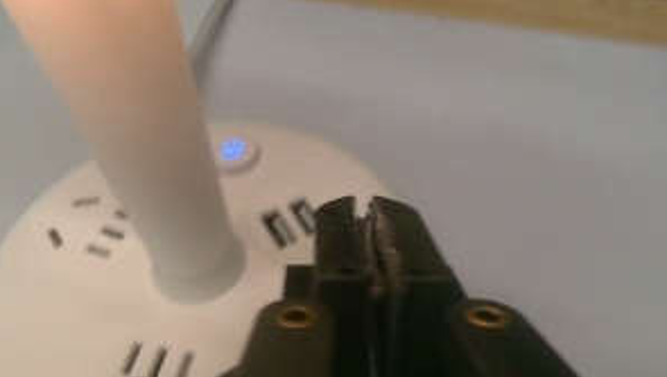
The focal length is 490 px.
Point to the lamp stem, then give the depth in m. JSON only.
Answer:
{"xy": [132, 114], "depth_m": 0.079}

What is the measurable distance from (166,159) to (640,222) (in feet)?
0.537

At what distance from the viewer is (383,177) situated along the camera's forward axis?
0.188 metres

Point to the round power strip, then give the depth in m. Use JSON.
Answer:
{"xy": [62, 317], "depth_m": 0.115}

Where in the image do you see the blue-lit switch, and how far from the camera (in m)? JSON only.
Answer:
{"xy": [234, 152], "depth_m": 0.150}

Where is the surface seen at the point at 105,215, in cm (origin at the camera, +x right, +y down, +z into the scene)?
(-6.5, 0.8, 13.6)

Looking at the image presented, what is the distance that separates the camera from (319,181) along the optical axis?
0.478 feet

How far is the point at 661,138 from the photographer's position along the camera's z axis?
0.204 meters

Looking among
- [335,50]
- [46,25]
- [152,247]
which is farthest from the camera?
[335,50]

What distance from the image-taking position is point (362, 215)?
0.416 feet

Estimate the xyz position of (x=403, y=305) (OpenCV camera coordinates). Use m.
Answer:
(0.011, 0.018, 0.076)

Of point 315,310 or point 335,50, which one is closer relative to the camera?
point 315,310

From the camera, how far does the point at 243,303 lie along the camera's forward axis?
4.63 inches

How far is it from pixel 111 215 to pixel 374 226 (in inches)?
3.15

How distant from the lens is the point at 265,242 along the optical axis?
13.0 cm

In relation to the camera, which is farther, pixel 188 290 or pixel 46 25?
pixel 188 290

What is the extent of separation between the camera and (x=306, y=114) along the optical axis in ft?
0.696

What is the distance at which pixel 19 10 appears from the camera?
2.57 inches

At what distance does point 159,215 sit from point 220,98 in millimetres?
131

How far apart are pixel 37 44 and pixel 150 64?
1.6 centimetres
